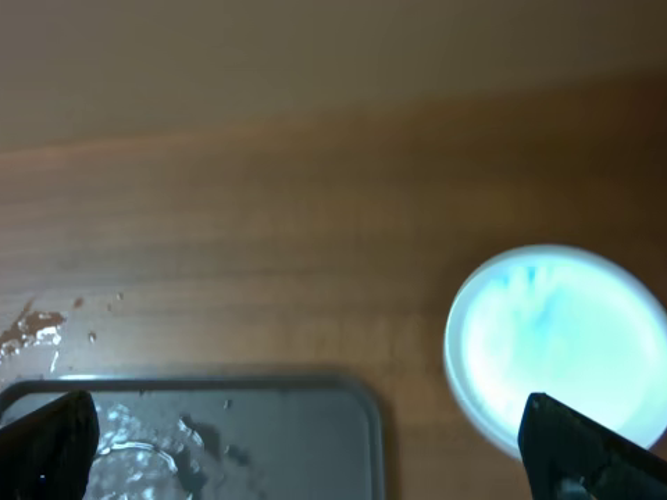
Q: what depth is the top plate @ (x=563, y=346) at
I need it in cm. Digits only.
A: 41.9
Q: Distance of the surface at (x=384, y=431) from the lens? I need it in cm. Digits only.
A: 40.7
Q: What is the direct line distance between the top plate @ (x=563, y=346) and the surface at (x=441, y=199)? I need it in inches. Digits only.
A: 7.7
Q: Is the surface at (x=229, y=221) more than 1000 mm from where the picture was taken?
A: no
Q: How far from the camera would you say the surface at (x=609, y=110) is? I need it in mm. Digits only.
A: 547
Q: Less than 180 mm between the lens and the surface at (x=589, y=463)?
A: yes
